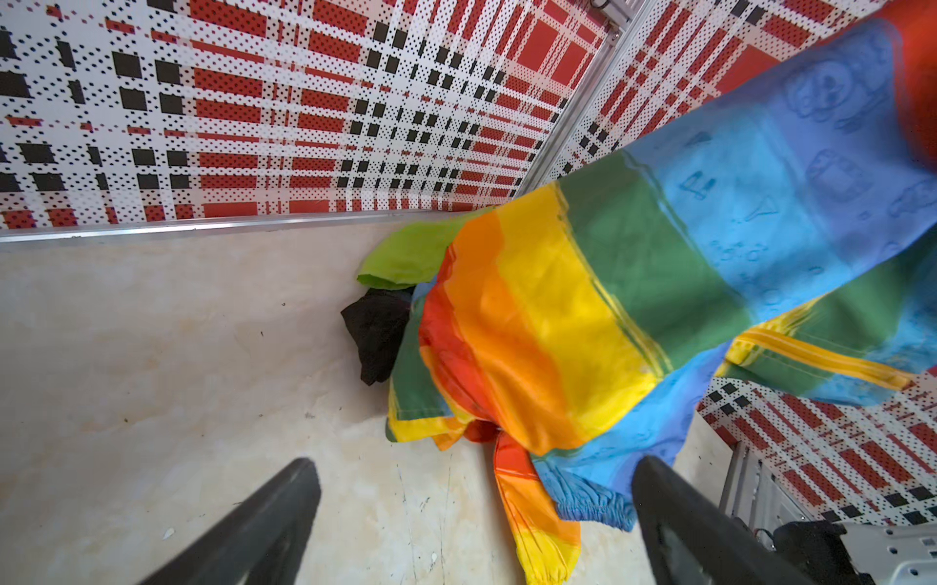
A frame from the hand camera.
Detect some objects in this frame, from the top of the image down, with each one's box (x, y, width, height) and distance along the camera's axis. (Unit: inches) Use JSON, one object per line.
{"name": "lime green cloth", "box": [357, 208, 132, 82], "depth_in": 20.2}
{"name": "black cloth", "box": [341, 288, 72, 97], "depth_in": 16.2}

